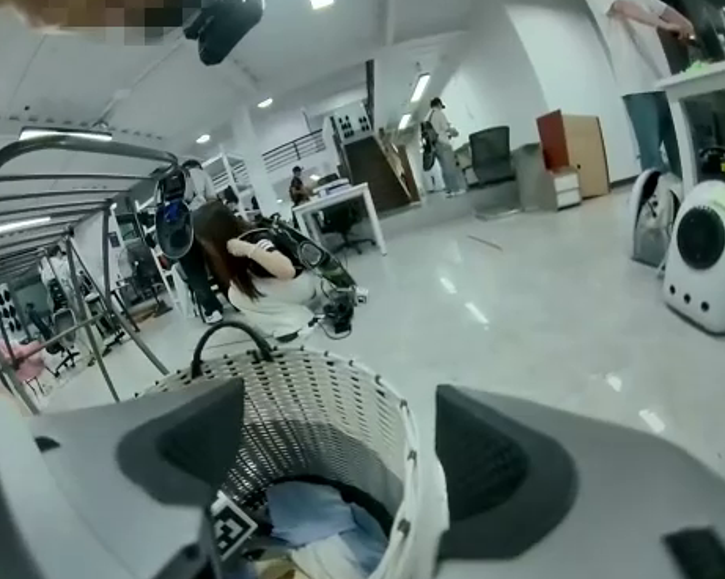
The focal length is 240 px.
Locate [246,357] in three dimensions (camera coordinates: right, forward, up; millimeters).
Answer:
(-164, 309, -100)

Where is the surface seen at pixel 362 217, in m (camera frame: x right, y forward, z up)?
(0.009, 3.168, 0.985)

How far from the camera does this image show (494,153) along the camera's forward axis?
2236 mm

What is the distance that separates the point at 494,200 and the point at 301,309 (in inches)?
125.82

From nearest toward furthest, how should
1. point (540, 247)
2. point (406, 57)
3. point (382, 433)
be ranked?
point (382, 433) → point (540, 247) → point (406, 57)

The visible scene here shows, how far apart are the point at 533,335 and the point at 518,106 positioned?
10.754 ft

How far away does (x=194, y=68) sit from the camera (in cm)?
172.0

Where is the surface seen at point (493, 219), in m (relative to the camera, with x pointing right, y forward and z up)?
(1.517, 2.502, 0.781)

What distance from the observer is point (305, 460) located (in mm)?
371

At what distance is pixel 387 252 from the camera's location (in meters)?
2.57

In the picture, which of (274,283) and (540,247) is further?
(540,247)

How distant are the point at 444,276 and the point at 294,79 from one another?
11.358 ft

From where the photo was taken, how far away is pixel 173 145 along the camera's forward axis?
2.91 metres

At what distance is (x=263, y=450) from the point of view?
1.178ft

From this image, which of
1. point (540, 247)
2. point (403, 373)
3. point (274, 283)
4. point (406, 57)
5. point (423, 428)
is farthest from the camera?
point (406, 57)

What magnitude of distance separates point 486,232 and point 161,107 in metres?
4.43

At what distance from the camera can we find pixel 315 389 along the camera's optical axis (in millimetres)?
311

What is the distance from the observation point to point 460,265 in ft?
5.10

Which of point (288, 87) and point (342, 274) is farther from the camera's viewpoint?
point (288, 87)

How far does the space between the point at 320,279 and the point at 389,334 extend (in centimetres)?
57.0

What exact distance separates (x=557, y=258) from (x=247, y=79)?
12.775ft

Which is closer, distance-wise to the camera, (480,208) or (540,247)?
(540,247)

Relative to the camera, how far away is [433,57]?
3.21 m
